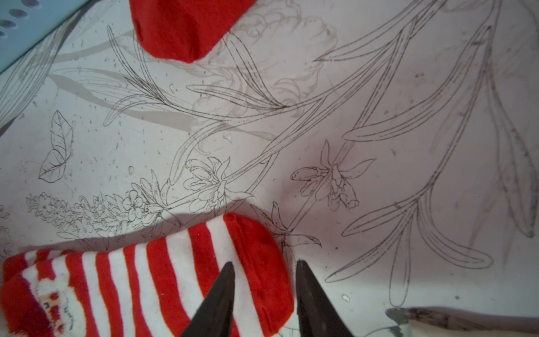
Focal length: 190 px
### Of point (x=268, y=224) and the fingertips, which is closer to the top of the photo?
Point (x=268, y=224) is nearer the top of the photo than the fingertips.

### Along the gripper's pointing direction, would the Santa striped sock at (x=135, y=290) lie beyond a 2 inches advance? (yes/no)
No

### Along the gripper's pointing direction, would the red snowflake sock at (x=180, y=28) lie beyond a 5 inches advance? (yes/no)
No

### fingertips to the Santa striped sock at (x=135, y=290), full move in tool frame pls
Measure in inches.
Move the gripper 3.9 inches left, 2.3 inches down and 1.1 inches forward.

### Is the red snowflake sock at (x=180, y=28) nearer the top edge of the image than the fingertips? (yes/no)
Yes.

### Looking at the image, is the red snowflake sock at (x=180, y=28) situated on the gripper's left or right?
Hmm, left.

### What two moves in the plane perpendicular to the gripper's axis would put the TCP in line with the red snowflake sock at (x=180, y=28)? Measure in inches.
In the end effector's frame, pointing the fingers straight at the red snowflake sock at (x=180, y=28) calls for a shift of 2.2 inches left and 4.2 inches up.

